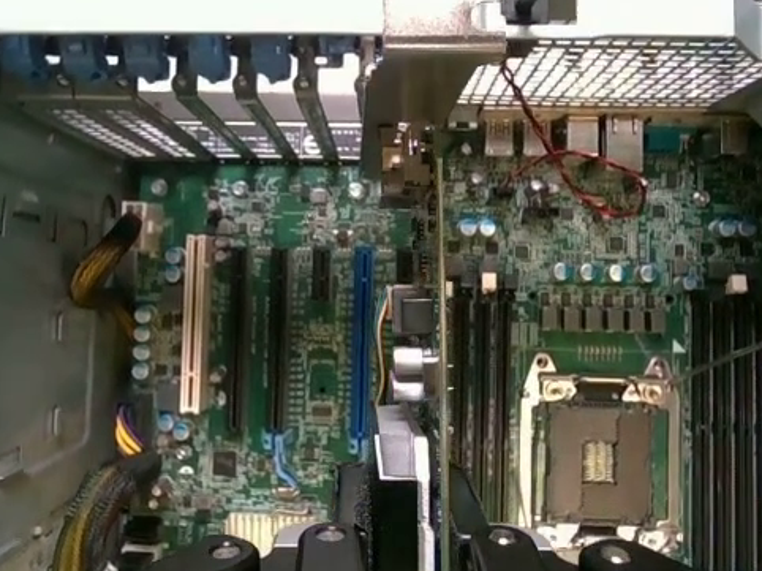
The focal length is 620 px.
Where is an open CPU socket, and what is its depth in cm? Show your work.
Pixel: (599, 457)
Endpoints: (520, 457), (680, 455)
Span in the image = √((680 − 520)² + (457 − 455)²) = 160 px
Actual span ≈ 7.7 cm
Depth = focal length × actual span / span in the image = 620 × 7.7 / 160 = 29.8 cm
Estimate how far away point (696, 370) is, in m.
0.275
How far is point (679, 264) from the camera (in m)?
0.303
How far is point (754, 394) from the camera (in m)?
0.297
